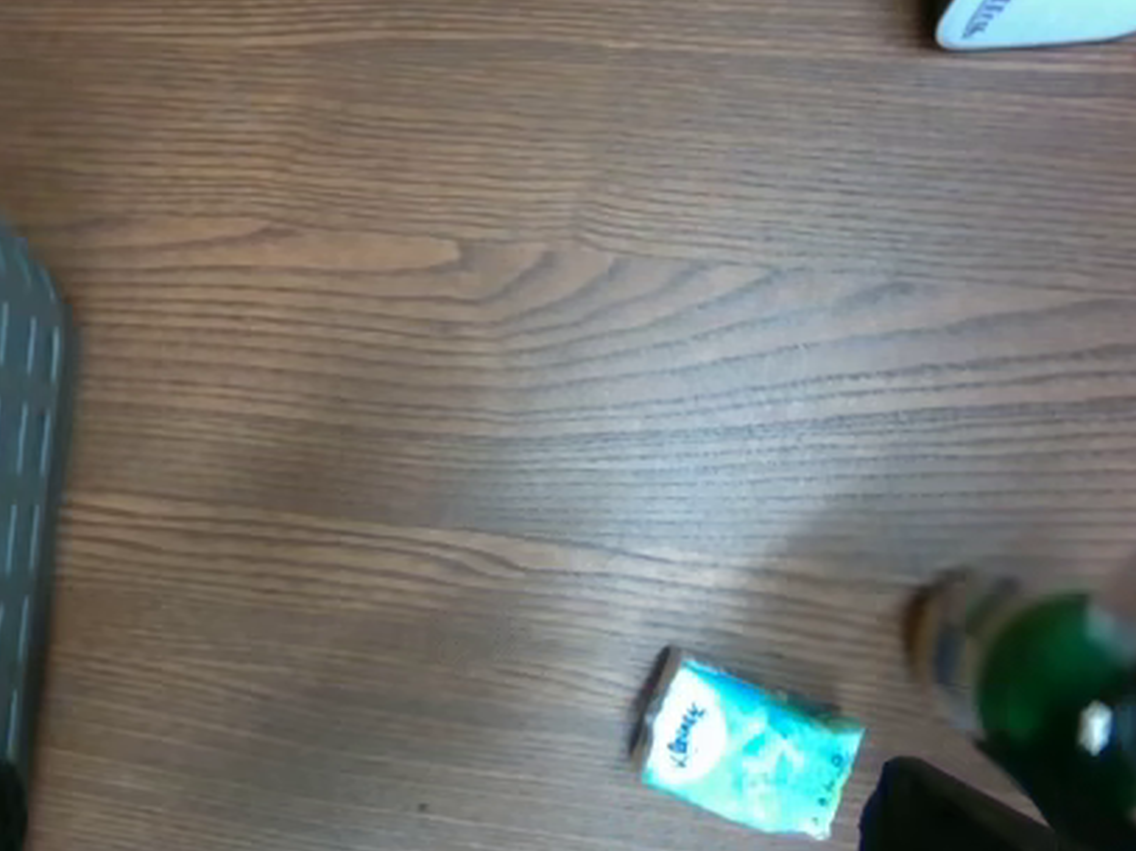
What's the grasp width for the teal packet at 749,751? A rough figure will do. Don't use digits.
two inches

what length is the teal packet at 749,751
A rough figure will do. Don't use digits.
three inches

